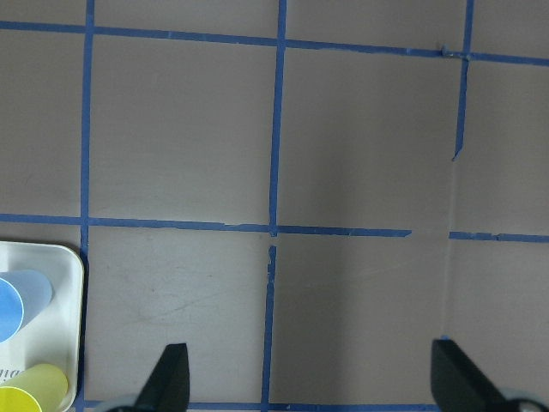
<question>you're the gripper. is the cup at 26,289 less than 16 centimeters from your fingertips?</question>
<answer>No</answer>
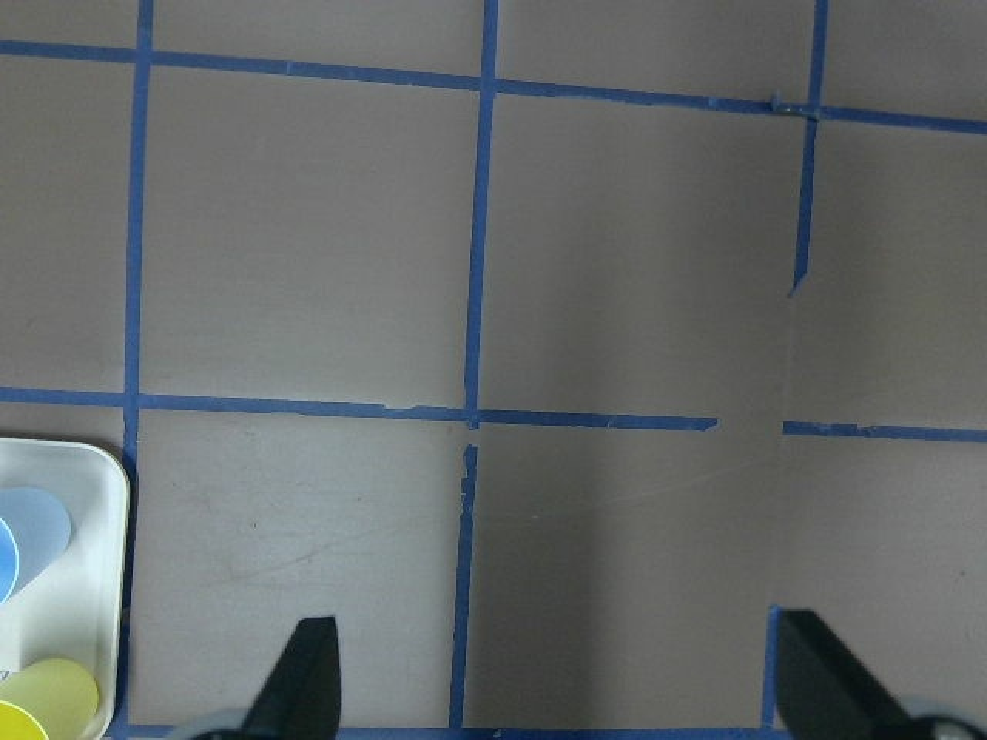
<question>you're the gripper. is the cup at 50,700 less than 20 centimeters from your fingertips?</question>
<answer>No</answer>
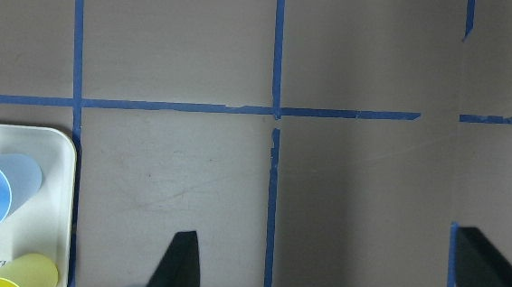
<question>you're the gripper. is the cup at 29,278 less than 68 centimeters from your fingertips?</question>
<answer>Yes</answer>
